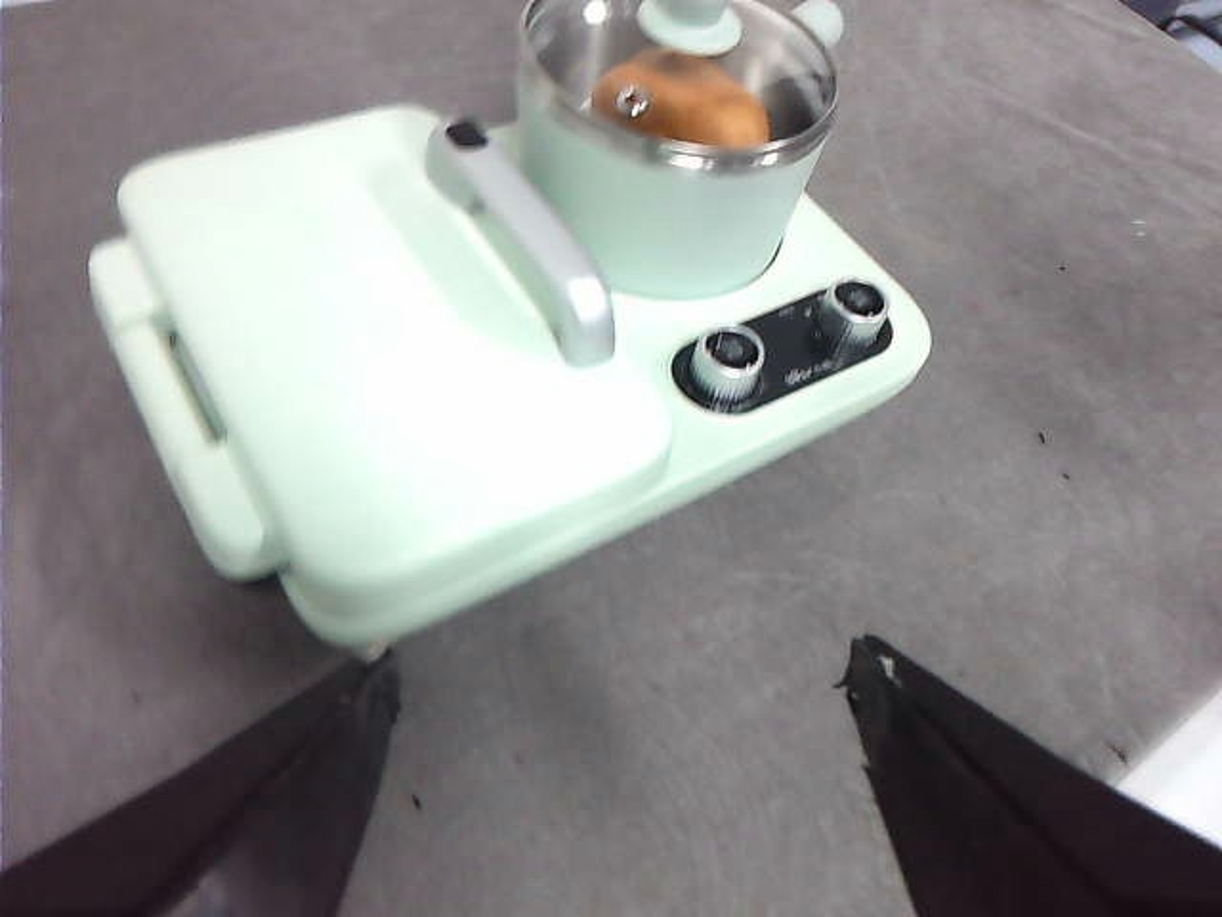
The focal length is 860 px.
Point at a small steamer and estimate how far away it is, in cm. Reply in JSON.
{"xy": [659, 201], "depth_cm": 39.5}
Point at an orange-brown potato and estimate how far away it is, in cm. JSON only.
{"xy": [682, 106], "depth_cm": 41.7}
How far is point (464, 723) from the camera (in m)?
0.37
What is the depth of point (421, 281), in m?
0.39
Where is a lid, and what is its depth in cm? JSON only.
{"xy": [682, 46], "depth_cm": 41.7}
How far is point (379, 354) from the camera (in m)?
0.36
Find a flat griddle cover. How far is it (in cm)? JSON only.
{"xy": [384, 344], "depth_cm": 36.5}
